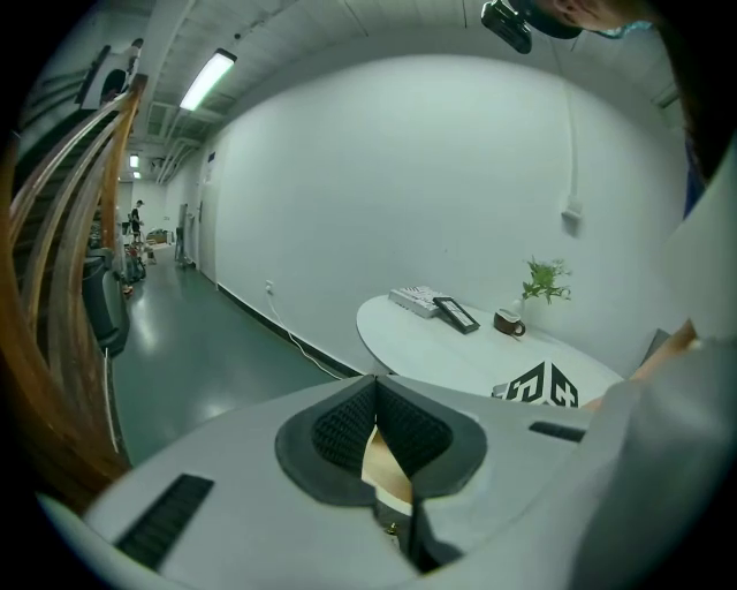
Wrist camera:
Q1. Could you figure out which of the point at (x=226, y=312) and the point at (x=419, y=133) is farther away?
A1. point at (x=226, y=312)

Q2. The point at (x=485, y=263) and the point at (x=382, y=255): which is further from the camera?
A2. point at (x=382, y=255)

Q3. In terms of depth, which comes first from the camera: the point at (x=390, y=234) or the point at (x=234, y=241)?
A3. point at (x=390, y=234)

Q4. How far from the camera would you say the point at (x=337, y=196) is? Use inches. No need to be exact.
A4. 36

